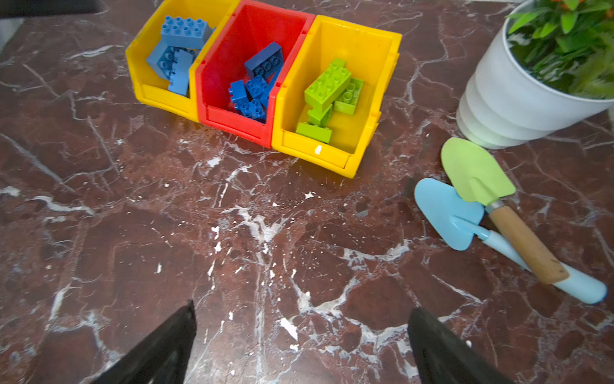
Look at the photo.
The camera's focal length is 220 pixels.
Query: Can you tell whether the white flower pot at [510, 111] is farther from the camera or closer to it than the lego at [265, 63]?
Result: closer
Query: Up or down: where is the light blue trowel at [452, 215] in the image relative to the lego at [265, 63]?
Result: down
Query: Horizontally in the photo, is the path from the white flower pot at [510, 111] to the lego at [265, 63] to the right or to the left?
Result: left
